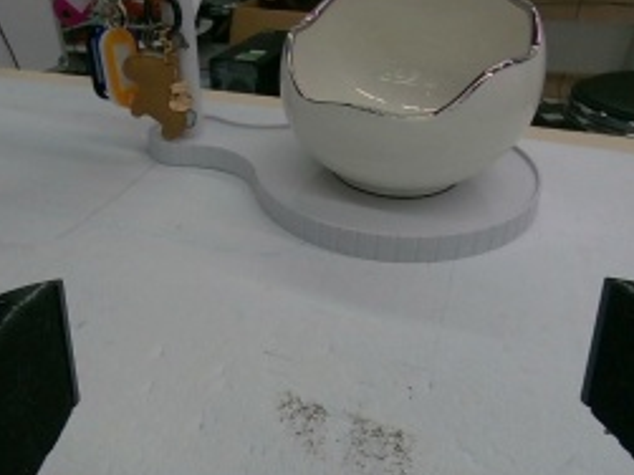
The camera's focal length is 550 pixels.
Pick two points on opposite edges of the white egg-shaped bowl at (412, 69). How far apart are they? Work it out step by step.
Physical size ≈ 12.5 cm
Edges: (281, 87), (541, 87)
Size in the image = 541 - 281 = 260 px
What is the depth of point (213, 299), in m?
0.255
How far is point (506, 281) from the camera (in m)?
0.260
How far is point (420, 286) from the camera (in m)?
0.259
